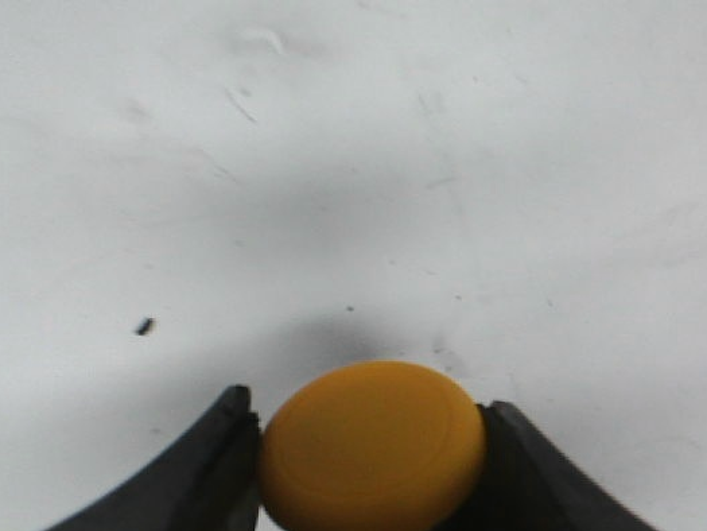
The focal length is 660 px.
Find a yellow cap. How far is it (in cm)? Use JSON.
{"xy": [373, 452], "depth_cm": 10.7}
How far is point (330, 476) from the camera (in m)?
0.10
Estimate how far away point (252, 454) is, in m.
0.11
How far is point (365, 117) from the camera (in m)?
0.20
